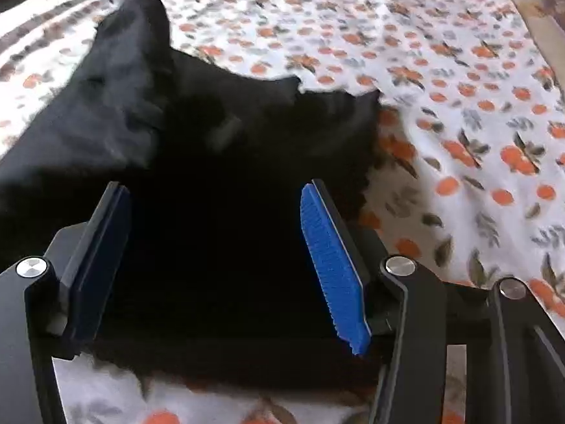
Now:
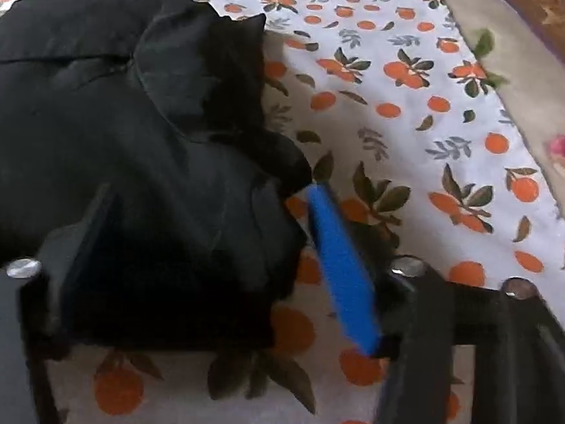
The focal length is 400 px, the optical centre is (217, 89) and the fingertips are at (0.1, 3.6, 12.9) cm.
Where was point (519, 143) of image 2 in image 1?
out of view
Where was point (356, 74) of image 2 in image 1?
[476, 159]
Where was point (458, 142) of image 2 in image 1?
[559, 231]
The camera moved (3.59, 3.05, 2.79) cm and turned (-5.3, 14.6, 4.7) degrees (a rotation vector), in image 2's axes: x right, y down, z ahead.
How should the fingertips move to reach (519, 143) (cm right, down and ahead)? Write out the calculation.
Match in image 1: out of view, so can't triangulate
Estimated depth ≈ 23.8 cm
Right of the camera ≈ 23.0 cm
Down from the camera ≈ 4.1 cm
From the fingertips = (right, down, depth) - fingertips = (23.0, 4.1, 23.8) - (0.1, 3.6, 12.9) = (22.9, 0.5, 10.9) cm
Would closing now pinch that exact spot? no
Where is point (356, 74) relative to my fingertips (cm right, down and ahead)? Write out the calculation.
Match in image 1: (476, 159)
Lens distortion: too large to triangulate
Estimated depth ≈ 34.8 cm
Right of the camera ≈ 12.7 cm
Down from the camera ≈ -1.3 cm
From the fingertips = (right, down, depth) - fingertips = (12.7, -1.3, 34.8) - (0.1, 3.6, 12.9) = (12.6, -4.9, 21.9) cm
Would closing now pinch that exact spot? no
